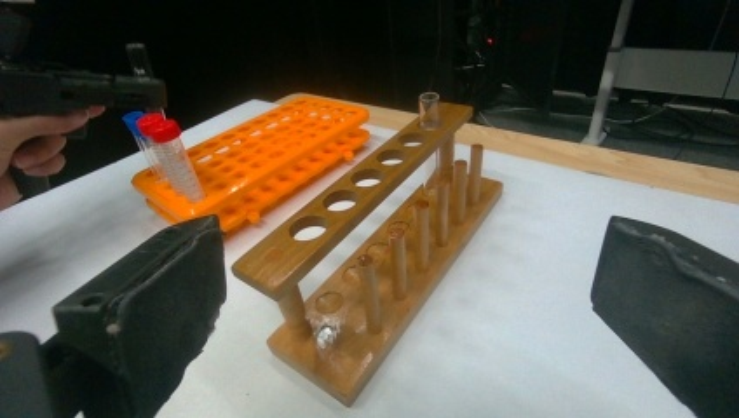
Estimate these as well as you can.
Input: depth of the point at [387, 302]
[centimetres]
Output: 25.8
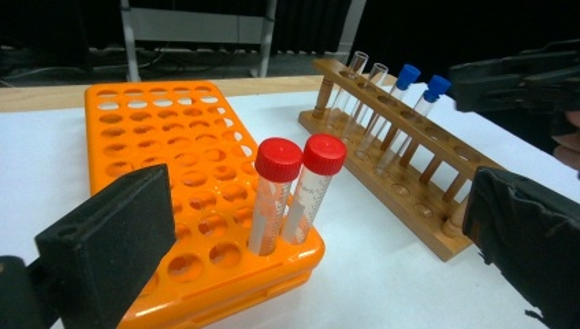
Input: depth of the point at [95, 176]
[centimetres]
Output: 19.6
